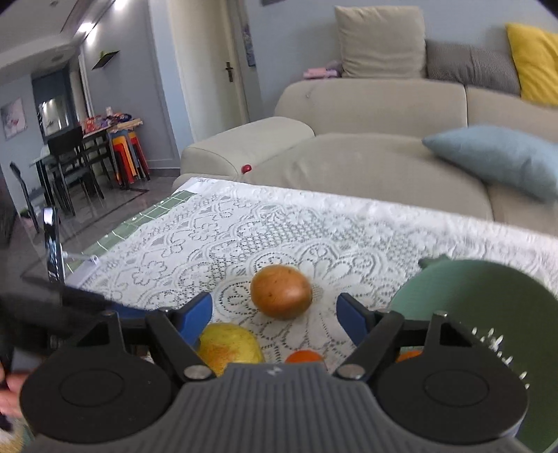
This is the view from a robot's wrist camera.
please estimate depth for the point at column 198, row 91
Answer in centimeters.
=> 230.0 cm
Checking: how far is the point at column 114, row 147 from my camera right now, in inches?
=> 87.8 in
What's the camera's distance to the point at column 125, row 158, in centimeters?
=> 225.9 cm
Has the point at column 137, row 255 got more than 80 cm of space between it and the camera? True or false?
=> False
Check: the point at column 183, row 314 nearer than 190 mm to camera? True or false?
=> True
